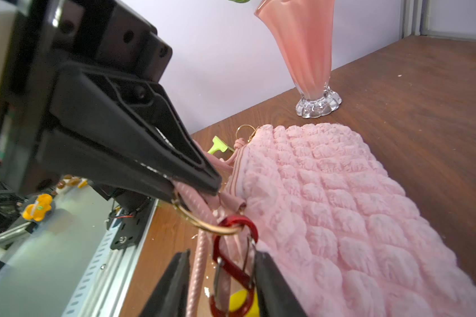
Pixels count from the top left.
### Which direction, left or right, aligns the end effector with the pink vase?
Right.

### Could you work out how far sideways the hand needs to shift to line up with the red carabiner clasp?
0.3 cm to the right.

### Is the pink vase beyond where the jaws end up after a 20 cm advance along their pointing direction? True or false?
True.

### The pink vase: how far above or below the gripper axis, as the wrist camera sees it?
13.7 cm up.

